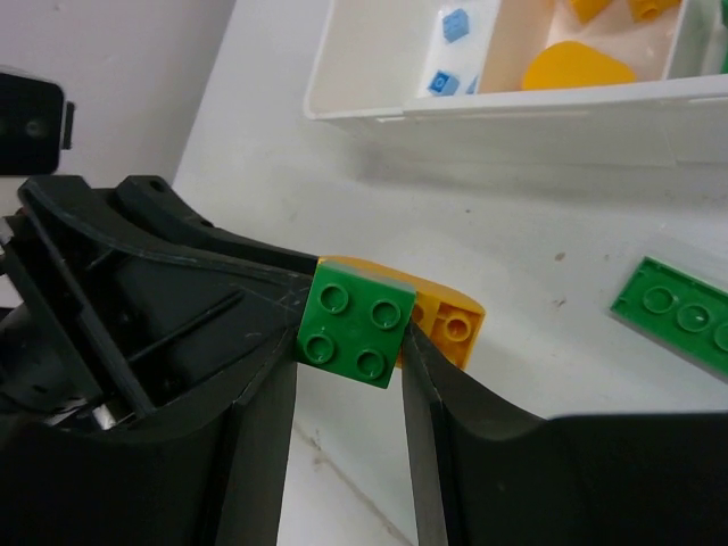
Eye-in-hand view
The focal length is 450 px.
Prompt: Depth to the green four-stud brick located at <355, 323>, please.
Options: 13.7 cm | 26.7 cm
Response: 13.7 cm

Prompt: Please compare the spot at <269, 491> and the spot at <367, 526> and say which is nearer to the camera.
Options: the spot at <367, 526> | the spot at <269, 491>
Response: the spot at <269, 491>

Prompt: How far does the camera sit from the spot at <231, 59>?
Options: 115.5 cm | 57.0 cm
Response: 57.0 cm

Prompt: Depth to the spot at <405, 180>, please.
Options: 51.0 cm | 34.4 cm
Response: 34.4 cm

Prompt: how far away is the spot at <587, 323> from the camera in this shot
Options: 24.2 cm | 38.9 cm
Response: 24.2 cm

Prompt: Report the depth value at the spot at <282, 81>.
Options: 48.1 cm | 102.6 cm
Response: 48.1 cm

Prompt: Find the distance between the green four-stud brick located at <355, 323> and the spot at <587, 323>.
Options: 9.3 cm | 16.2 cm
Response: 16.2 cm

